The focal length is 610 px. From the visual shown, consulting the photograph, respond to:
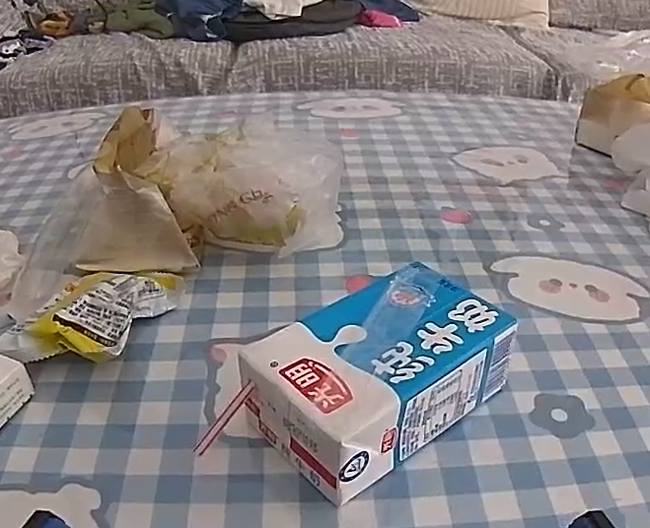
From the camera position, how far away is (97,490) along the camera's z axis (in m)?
0.230

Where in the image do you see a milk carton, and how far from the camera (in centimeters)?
(374,375), 23.3 centimeters

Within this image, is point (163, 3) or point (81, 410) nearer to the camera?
point (81, 410)

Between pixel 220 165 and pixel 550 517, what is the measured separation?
0.894 ft

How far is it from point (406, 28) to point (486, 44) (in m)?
0.194

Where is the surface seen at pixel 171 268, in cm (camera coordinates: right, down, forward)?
(-9.2, 0.1, 35.9)

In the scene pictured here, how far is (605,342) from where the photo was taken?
12.44 inches

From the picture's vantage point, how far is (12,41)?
1315 millimetres

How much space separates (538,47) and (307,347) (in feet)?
4.274

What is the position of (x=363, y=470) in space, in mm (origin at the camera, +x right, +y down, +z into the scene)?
(15, 79, 225)

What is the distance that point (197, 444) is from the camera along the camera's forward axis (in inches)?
9.99

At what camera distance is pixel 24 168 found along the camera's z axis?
0.534 metres

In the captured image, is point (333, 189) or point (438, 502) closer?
point (438, 502)

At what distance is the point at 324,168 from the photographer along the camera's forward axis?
375 mm

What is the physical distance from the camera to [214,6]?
1.288 meters

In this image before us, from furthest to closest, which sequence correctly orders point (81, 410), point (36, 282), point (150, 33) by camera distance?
point (150, 33), point (36, 282), point (81, 410)

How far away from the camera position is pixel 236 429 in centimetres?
26.2

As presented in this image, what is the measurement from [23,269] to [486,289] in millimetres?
302
